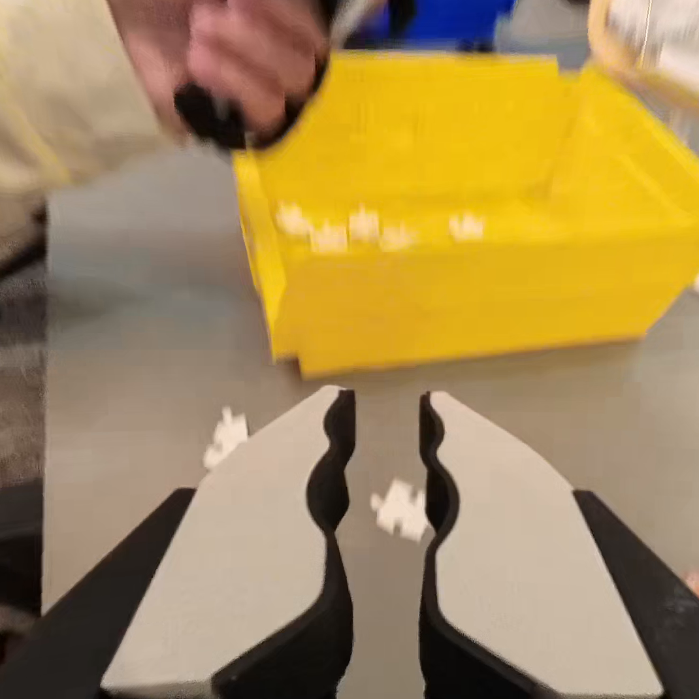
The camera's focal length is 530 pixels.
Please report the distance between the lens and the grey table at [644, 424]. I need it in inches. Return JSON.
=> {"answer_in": 13.3}
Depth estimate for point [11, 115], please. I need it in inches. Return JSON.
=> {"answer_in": 11.6}
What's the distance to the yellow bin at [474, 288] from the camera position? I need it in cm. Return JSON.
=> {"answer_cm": 30.9}
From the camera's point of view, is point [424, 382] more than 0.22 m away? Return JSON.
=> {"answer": true}
